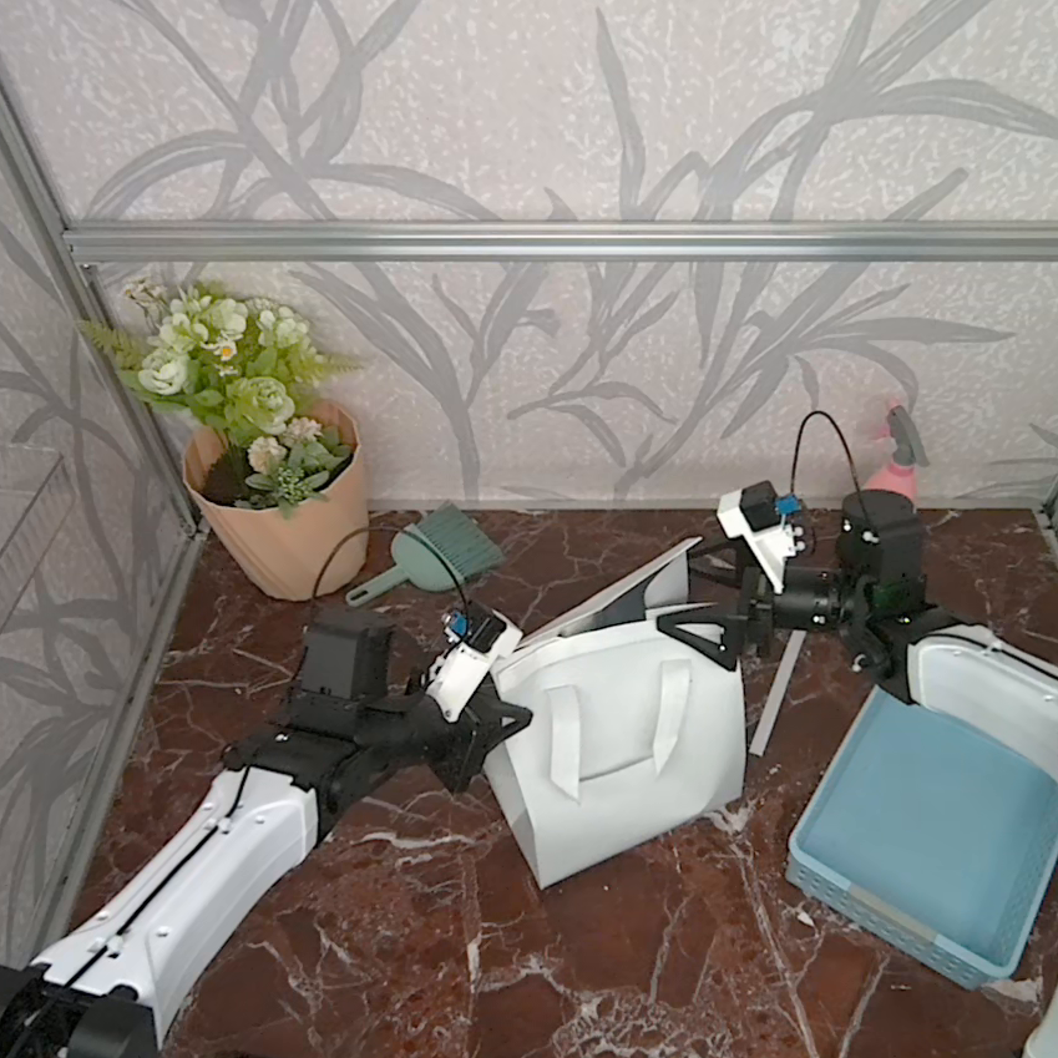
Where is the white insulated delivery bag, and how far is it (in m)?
(631, 733), 0.847 m
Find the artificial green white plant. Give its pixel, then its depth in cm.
(273, 452), 101.2 cm
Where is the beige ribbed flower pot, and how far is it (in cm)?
(297, 551), 105.3 cm
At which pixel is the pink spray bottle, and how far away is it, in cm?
(900, 479), 108.8 cm
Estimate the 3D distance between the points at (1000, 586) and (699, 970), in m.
0.63
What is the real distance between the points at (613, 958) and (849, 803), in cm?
29.9
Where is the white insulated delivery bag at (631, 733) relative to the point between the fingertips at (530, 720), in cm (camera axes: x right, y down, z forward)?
9.2, 1.5, 2.5
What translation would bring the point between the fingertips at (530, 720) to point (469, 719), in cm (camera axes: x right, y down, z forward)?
-4.4, -1.4, -8.5
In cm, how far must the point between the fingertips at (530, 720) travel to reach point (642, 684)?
10.6
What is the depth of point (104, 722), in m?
1.08
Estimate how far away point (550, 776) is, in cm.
80.4
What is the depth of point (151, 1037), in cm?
42.3
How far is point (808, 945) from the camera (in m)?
0.87
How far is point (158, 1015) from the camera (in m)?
0.45
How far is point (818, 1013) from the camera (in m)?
0.83
